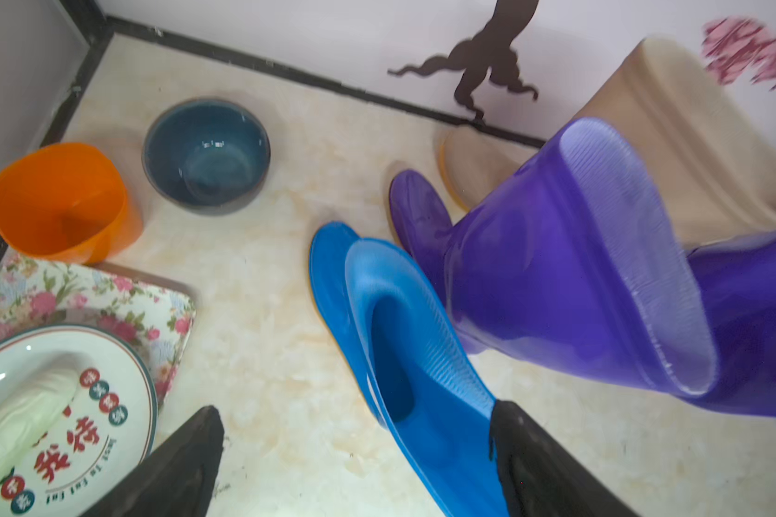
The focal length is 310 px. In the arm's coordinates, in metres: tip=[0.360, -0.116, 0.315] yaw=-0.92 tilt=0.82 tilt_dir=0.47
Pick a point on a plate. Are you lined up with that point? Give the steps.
Plate: at (99, 439)
Spot straight below the gripper: (306, 381)
Error right in the picture ~ -0.207 m
Error up in the picture ~ -0.049 m
Picture right, in the arm's axes = (cos(yaw), sin(yaw)) = (cos(-0.92), sin(-0.92)) = (0.606, -0.796)
Picture up, in the arm's axes = (-sin(yaw), cos(yaw)) = (0.796, 0.606)
Move = error right * picture right + error up * picture up = -0.207 * (0.606, -0.796) + (-0.049) * (0.796, 0.606) = (-0.164, 0.135) m
New position = tip + move = (0.360, -0.116) + (-0.164, 0.135) = (0.196, 0.019) m
Distance to move = sqrt((-0.164)**2 + 0.135**2) = 0.212 m
Lined up (within 0.02 m)? 0.212 >= 0.02, so no
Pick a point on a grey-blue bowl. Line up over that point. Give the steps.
Grey-blue bowl: at (207, 153)
Spot straight below the gripper: (306, 381)
Error right in the picture ~ -0.142 m
Error up in the picture ~ 0.267 m
Picture right, in the arm's axes = (cos(yaw), sin(yaw)) = (cos(-0.92), sin(-0.92)) = (0.606, -0.796)
Picture up, in the arm's axes = (-sin(yaw), cos(yaw)) = (0.796, 0.606)
Move = error right * picture right + error up * picture up = -0.142 * (0.606, -0.796) + 0.267 * (0.796, 0.606) = (0.126, 0.275) m
New position = tip + move = (0.360, -0.116) + (0.126, 0.275) = (0.486, 0.159) m
Distance to move = sqrt(0.126**2 + 0.275**2) = 0.302 m
Lined up before moving (within 0.02 m)? 0.302 >= 0.02, so no
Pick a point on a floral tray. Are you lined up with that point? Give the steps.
Floral tray: at (34, 292)
Spot straight below the gripper: (306, 381)
Error right in the picture ~ -0.308 m
Error up in the picture ~ 0.091 m
Picture right, in the arm's axes = (cos(yaw), sin(yaw)) = (cos(-0.92), sin(-0.92)) = (0.606, -0.796)
Picture up, in the arm's axes = (-sin(yaw), cos(yaw)) = (0.796, 0.606)
Move = error right * picture right + error up * picture up = -0.308 * (0.606, -0.796) + 0.091 * (0.796, 0.606) = (-0.114, 0.300) m
New position = tip + move = (0.360, -0.116) + (-0.114, 0.300) = (0.246, 0.184) m
Distance to move = sqrt((-0.114)**2 + 0.300**2) = 0.321 m
Lined up (within 0.02 m)? 0.321 >= 0.02, so no
